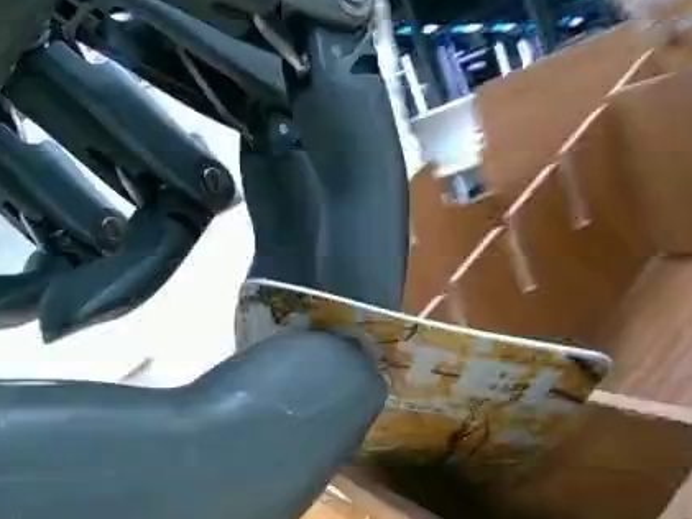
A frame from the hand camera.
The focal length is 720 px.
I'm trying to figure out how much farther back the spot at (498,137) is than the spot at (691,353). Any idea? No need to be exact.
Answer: 4 inches.
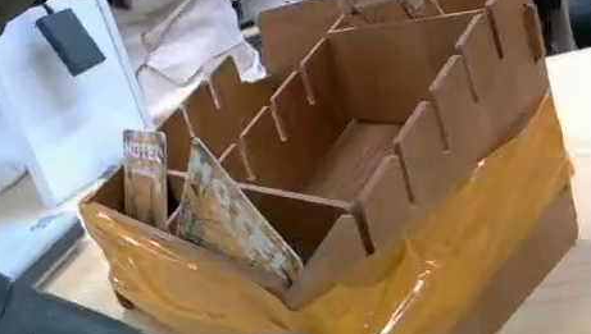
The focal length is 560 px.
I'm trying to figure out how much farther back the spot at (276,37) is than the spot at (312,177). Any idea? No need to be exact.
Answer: 2 inches.
